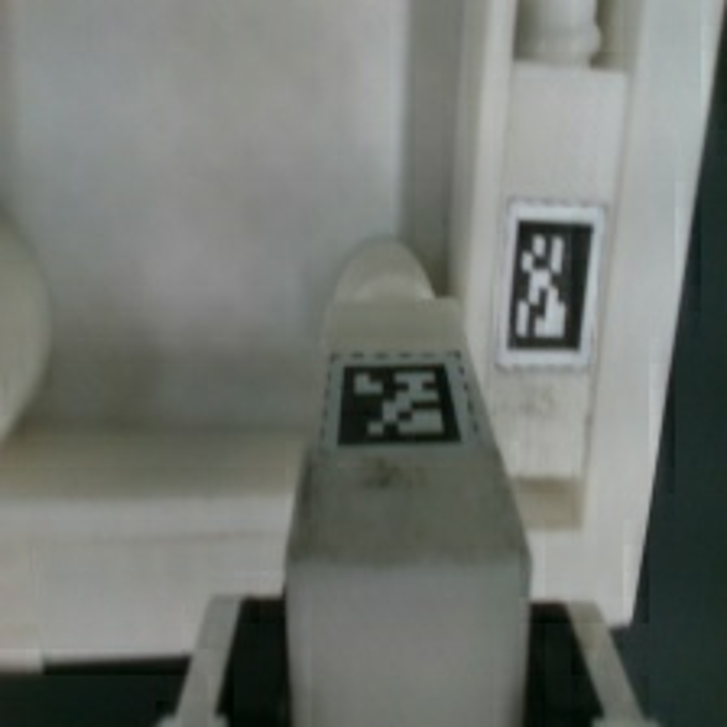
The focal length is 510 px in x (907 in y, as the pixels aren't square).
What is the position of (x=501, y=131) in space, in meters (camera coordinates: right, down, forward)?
(0.032, -0.031, 0.125)

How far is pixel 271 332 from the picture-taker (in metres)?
0.16

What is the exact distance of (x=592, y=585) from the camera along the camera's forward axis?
152mm

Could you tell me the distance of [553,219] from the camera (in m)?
0.13

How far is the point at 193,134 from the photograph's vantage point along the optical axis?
144 millimetres

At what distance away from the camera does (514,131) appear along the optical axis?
4.96 inches

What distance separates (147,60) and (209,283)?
1.48 inches

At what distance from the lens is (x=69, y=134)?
141 millimetres

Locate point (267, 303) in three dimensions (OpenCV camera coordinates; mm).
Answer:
(-30, -9, 154)

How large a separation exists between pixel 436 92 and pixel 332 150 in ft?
0.10

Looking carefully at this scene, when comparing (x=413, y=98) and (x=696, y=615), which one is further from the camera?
(x=696, y=615)

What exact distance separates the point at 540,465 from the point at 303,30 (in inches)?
3.72

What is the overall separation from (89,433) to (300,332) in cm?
6.5

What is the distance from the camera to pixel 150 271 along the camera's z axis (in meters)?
0.15

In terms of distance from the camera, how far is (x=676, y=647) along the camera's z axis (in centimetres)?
19.5

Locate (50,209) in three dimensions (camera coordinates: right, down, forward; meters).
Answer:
(-0.089, -0.023, 0.144)

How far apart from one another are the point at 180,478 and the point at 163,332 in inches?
1.07

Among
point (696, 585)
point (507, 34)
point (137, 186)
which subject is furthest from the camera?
point (696, 585)

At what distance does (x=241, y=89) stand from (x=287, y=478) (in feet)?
0.20

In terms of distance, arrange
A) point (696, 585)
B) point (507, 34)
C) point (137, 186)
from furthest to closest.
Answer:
point (696, 585) > point (137, 186) > point (507, 34)

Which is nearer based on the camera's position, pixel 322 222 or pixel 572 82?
pixel 572 82

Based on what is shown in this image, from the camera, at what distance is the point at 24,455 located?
14.3cm

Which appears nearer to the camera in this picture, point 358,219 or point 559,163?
point 559,163
